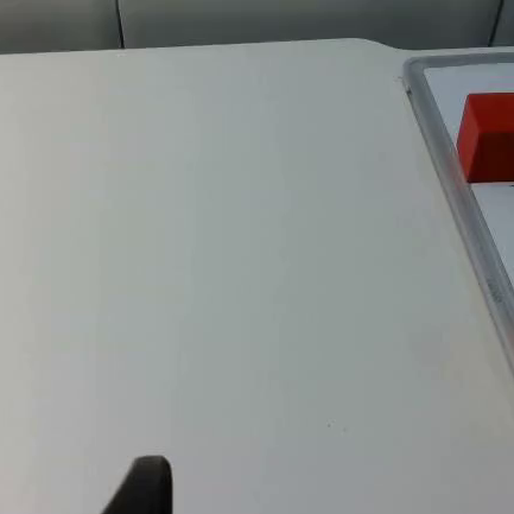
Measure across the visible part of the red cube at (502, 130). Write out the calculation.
True size ≈ 6.8 cm
Edges: (502, 93), (502, 182)
Size in pixels = 182 - 93 = 89 px
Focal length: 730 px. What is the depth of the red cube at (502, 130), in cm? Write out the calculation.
Depth = focal length × true size / size in pixels = 730 × 6.8 / 89 = 55.8 cm
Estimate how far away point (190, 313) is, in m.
0.51
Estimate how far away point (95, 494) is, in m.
0.42
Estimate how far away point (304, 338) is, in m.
0.49
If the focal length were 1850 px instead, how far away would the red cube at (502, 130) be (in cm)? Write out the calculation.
Depth = focal length × true size / size in pixels = 1850 × 6.8 / 89 = 141.3 cm
